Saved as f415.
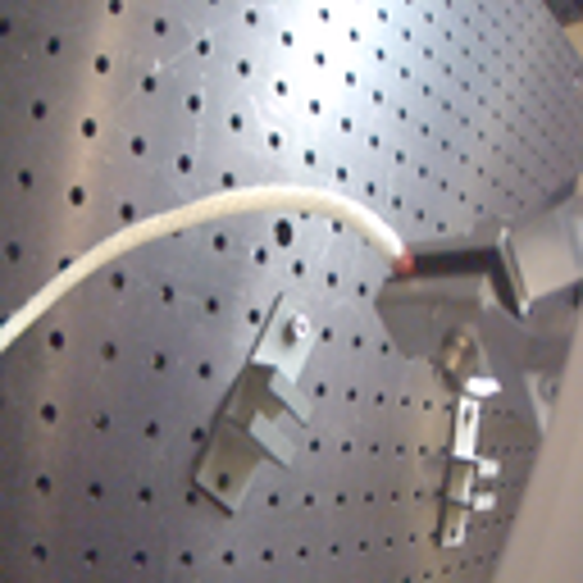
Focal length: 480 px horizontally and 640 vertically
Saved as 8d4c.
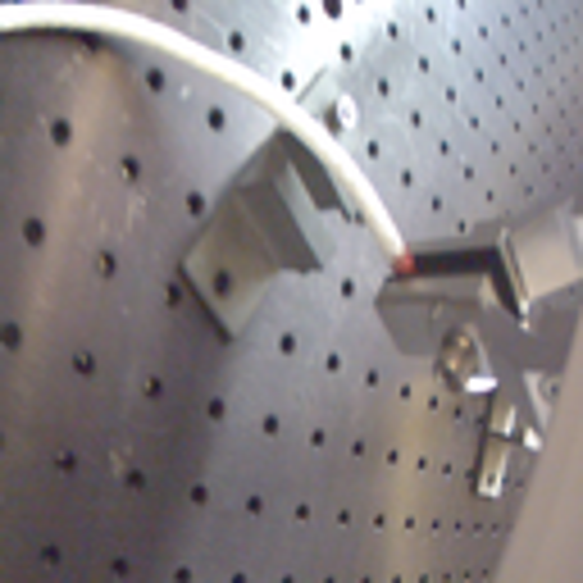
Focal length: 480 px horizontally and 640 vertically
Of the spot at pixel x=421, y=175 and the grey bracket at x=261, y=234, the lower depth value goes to the grey bracket at x=261, y=234.
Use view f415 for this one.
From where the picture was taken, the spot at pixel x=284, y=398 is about 0.232 m away.
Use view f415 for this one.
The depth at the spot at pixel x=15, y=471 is 0.184 m.
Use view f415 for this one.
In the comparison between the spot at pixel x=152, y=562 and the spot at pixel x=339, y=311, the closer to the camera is the spot at pixel x=152, y=562.
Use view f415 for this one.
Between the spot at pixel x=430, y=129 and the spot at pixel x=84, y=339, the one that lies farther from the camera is the spot at pixel x=430, y=129.
